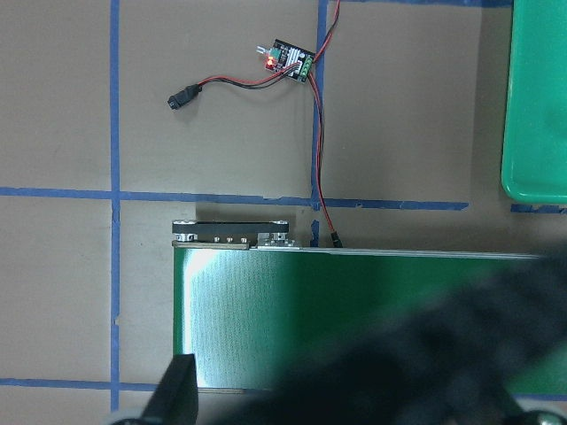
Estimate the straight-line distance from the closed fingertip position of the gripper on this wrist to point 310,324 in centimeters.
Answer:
28.1

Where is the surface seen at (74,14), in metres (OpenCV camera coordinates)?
(-0.245, -0.232, 0.475)

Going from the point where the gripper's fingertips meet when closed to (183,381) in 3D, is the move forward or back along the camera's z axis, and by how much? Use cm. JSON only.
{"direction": "back", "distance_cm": 3.1}

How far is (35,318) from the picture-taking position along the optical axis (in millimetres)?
506

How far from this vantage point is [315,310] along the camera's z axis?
0.43m

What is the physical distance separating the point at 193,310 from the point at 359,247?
208 millimetres

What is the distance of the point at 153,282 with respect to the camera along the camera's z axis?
0.50 metres

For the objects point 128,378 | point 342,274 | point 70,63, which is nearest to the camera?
point 342,274

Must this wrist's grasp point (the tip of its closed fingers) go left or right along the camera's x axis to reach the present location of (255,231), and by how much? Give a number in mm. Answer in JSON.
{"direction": "left", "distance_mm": 45}

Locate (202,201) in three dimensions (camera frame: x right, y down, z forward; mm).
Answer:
(-100, -15, 494)

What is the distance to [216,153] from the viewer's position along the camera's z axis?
49.0 cm

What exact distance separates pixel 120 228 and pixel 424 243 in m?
0.37

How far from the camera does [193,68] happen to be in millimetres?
482

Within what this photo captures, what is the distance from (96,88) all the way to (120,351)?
320 mm

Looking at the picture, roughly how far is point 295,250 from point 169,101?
8.86 inches

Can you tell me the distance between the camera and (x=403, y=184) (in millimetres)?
495

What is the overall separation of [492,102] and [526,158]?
80mm

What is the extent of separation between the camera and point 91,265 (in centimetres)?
50.0

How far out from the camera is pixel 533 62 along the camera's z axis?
1.579 feet

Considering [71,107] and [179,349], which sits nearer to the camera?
[179,349]

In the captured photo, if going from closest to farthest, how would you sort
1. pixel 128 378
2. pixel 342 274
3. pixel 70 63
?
pixel 342 274 < pixel 70 63 < pixel 128 378

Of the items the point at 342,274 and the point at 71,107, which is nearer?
the point at 342,274

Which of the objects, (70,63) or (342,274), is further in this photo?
(70,63)

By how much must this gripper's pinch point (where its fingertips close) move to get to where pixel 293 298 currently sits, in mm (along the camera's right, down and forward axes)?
(-4, 32, 272)

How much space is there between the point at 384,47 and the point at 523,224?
10.68 inches

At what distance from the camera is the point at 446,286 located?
43.3 centimetres

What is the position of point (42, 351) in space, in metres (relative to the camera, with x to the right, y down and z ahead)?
(-0.302, 0.172, 0.509)
